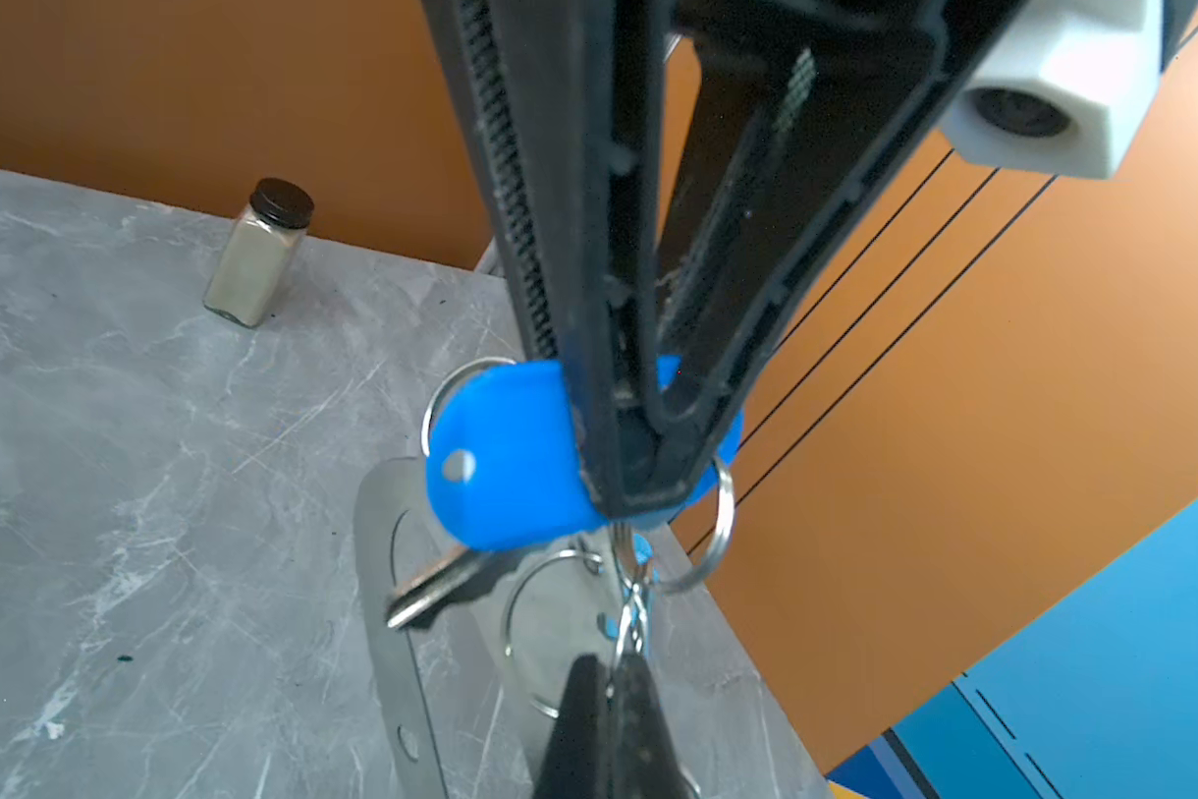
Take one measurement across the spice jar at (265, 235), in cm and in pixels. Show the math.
Real span ~ 11.2 cm
Edge pixels: (226, 316), (292, 183)
Span in the image = sqrt((292 - 226)**2 + (316 - 183)**2) = 148 px
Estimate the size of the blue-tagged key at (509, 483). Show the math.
Real span ~ 2.1 cm
Edge pixels: (477, 376), (528, 544)
Span in the image = sqrt((528 - 477)**2 + (544 - 376)**2) = 176 px
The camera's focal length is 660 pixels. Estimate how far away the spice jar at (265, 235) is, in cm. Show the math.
Depth = focal length * real span / span in the image = 660 * 11.2 / 148 = 49.9 cm
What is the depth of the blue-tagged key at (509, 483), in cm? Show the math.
Depth = focal length * real span / span in the image = 660 * 2.1 / 176 = 7.9 cm
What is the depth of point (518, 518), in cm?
8.2
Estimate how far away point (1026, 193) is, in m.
0.518
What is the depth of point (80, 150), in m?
0.541
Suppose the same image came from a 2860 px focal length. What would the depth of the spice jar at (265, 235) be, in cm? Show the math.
Depth = focal length * real span / span in the image = 2860 * 11.2 / 148 = 216.4 cm
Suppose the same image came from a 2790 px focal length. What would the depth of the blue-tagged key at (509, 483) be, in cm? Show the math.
Depth = focal length * real span / span in the image = 2790 * 2.1 / 176 = 33.3 cm
